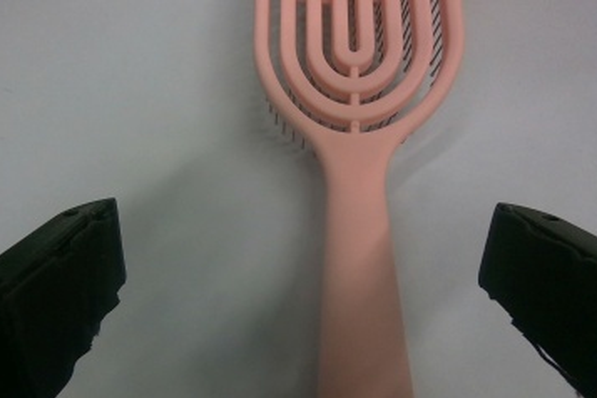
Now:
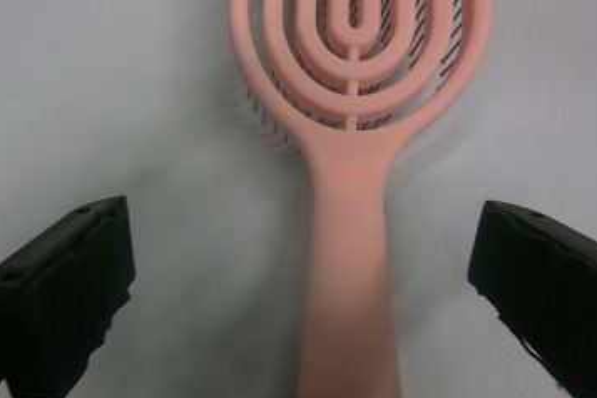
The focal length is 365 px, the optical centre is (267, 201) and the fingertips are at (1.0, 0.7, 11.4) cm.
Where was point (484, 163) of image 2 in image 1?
[478, 160]
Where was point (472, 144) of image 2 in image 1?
[466, 144]
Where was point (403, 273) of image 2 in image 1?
[412, 273]
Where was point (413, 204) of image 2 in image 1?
[415, 198]
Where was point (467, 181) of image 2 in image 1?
[464, 177]
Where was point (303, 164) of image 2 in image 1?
[318, 167]
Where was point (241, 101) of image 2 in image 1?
[265, 114]
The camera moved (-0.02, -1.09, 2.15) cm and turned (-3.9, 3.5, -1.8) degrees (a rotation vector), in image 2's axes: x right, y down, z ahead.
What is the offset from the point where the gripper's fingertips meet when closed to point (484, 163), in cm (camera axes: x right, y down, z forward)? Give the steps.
In image 1: (478, 160)
Lens distortion: small
Corrected for the turn = (478, 160) rotated by (3.9, -3.5, 1.8) degrees = (453, 143)
Disparity in x = 453 - 484 = -31 px
Pixels from centre = 453 - 267 = 186 px
Depth = (focal length · move right - pixels from centre · move ahead) / disparity = (365 · (-0.02) - 186 · 2.15) / (-31) = (-7.3 - 399.9) / (-31) = -407.2 / (-31) = 13.1 cm
Right of the camera = (x - centre x) · depth / focal length = (484 - 267) · 13.1 / 365 = 7.8 cm
Down from the camera = (y - centre y) · depth / focal length = (163 - 201) · 13.1 / 365 = -1.4 cm
From the fingertips = (right, down, depth) - fingertips = (7.8, -1.4, 13.1) - (1.0, 0.7, 11.4) = (6.8, -2.1, 1.7) cm
Between the fingers? no
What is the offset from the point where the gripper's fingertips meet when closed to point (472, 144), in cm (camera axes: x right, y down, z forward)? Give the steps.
In image 1: (466, 144)
Lens distortion: small
Corrected for the turn = (466, 144) rotated by (3.9, -3.5, 1.8) degrees = (442, 126)
Disparity in x = 442 - 472 = -30 px
Pixels from centre = 442 - 267 = 175 px
Depth = (focal length · move right - pixels from centre · move ahead) / disparity = (365 · (-0.02) - 175 · 2.15) / (-30) = (-7.3 - 376.25) / (-30) = -383.55 / (-30) = 12.8 cm
Right of the camera = (x - centre x) · depth / focal length = (472 - 267) · 12.8 / 365 = 7.2 cm
Down from the camera = (y - centre y) · depth / focal length = (144 - 201) · 12.8 / 365 = -2.0 cm
From the fingertips = (right, down, depth) - fingertips = (7.2, -2.0, 12.8) - (1.0, 0.7, 11.4) = (6.2, -2.7, 1.4) cm
Between the fingers? no
